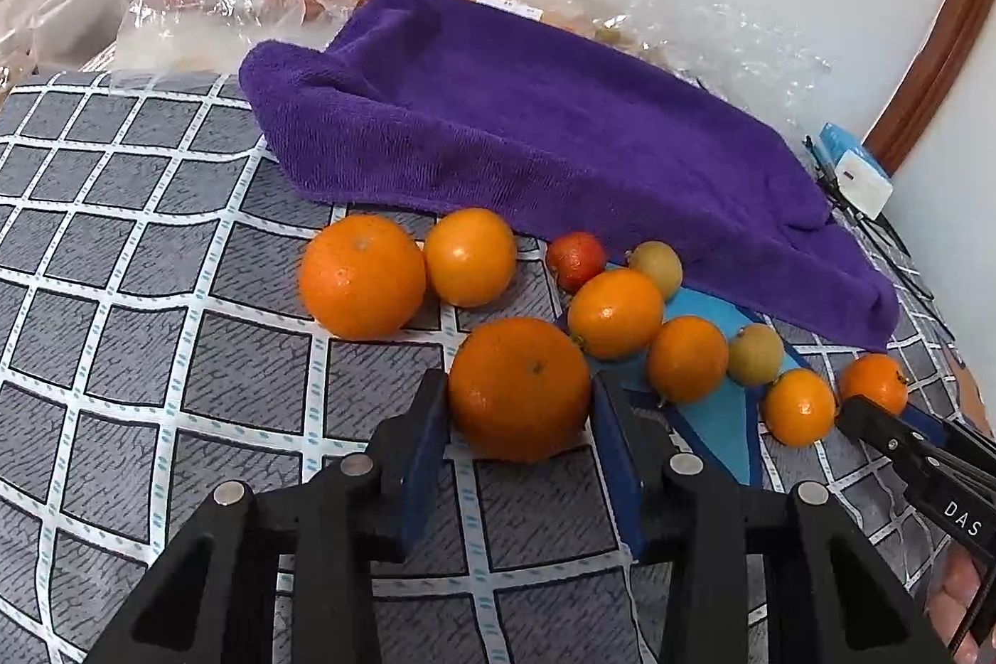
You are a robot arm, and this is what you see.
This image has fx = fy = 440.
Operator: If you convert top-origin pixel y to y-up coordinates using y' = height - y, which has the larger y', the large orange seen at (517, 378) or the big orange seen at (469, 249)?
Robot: the big orange
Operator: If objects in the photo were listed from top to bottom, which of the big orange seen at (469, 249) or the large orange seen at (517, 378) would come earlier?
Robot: the big orange
